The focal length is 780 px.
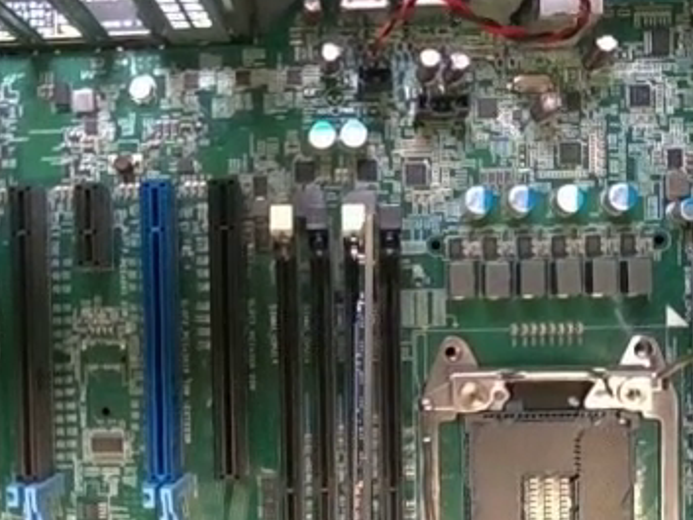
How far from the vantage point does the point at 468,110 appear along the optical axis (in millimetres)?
230

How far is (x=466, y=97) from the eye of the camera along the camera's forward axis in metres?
0.23

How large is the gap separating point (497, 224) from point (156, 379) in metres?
0.11

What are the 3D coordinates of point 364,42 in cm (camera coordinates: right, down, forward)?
(0.5, -6.6, 24.0)

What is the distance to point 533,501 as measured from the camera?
232 mm

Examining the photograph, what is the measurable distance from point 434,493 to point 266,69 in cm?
13.9

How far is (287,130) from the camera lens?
0.24 meters

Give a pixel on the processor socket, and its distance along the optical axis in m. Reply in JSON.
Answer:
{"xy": [538, 495], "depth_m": 0.232}

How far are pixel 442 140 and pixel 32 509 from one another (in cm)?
16.5

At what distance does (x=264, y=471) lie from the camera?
0.768 ft

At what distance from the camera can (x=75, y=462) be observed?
0.23 metres

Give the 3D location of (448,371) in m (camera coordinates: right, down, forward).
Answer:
(0.031, 0.034, 0.234)

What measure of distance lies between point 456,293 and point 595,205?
0.05 metres

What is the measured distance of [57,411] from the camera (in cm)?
23.5

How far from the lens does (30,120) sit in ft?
0.79
